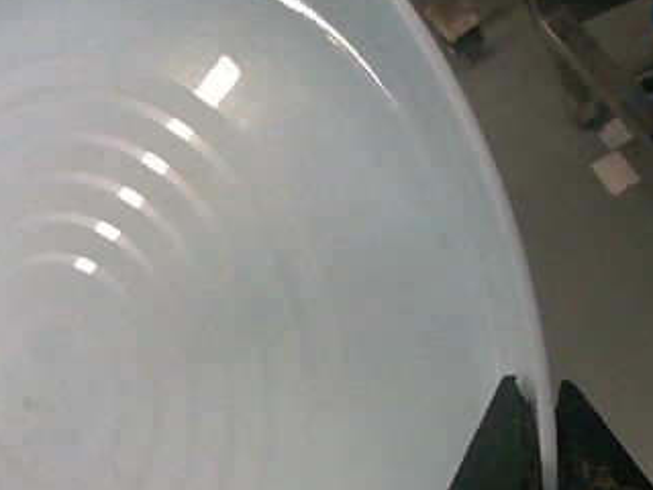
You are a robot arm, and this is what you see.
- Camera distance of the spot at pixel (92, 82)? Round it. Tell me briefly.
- 14 centimeters from the camera.
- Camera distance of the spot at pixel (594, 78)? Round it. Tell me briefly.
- 95 centimeters from the camera.
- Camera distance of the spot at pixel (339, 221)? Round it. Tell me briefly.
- 12 centimeters from the camera.
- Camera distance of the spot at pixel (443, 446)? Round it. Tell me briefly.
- 11 centimeters from the camera.
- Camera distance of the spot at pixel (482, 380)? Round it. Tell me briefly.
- 10 centimeters from the camera.
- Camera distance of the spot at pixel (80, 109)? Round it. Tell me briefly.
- 14 centimeters from the camera.
